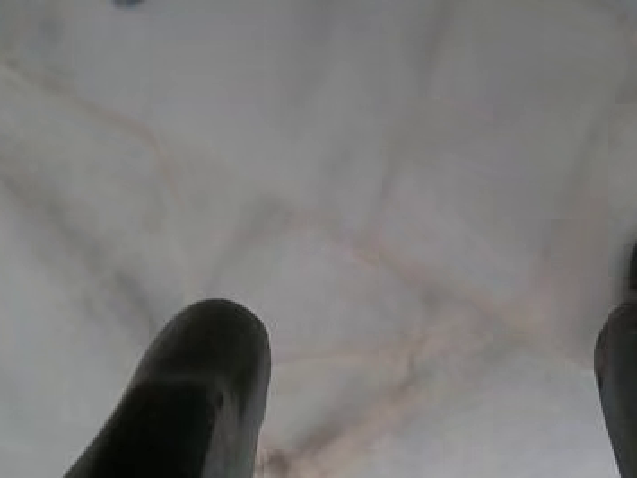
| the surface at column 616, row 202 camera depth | 21.8 in |
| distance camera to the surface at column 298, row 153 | 24.5 in |
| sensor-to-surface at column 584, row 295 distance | 22.1 in |
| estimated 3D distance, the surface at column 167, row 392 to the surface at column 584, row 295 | 21.1 in |
